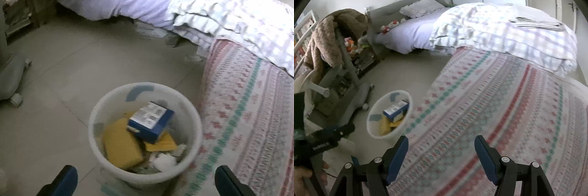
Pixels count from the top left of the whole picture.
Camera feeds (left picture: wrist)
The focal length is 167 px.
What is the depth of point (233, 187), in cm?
8.0
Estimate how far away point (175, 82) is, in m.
0.763
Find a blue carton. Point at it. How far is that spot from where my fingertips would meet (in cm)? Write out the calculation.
Where the fingertips would meet: at (145, 164), depth: about 13.1 cm
Blue carton: at (151, 121), depth: about 28.7 cm
Ahead = object depth - fingertip depth = 28.7 - 13.1 = 15.6 cm
Right of the fingertips: about 1.0 cm
Down from the fingertips: about -3.3 cm
Distance = sqrt(ahead^2 + right^2 + down^2) = sqrt(15.6^2 + 1.0^2 + (-3.3)^2) = 16.0 cm
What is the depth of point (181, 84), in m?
0.764
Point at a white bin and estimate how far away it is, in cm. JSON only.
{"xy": [190, 118], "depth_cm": 28.5}
